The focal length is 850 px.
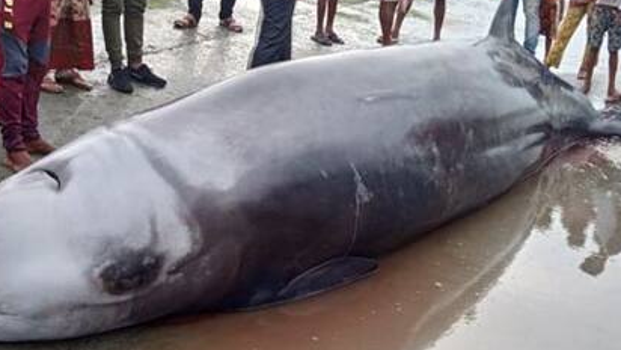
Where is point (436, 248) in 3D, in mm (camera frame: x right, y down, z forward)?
(682, 396, 4646)

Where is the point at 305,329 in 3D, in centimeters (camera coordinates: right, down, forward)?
(-2, 67, 372)

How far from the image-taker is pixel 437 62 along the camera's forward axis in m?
4.99

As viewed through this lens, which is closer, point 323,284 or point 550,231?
point 323,284

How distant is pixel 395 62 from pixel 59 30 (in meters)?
2.75

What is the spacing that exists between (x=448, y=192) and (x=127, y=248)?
6.56ft

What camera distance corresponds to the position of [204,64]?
7.61 metres

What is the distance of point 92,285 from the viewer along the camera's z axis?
3.28 metres

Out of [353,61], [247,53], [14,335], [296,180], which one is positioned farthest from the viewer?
[247,53]

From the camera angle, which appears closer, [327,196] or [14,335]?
[14,335]

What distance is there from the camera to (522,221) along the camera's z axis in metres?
5.08

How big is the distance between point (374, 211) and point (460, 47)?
1.63 meters

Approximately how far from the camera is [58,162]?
11.5ft

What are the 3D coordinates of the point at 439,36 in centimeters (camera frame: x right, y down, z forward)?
(153, -164, 1012)

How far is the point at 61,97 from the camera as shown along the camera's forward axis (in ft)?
20.3

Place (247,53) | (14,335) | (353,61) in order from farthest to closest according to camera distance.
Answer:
(247,53) > (353,61) > (14,335)

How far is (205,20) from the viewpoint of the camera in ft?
30.5

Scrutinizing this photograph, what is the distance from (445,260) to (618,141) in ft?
9.40

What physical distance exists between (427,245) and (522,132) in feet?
3.99

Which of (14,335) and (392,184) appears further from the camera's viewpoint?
(392,184)

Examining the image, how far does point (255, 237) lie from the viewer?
12.1ft

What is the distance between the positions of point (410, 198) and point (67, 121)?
2.59 m

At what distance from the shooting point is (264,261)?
149 inches
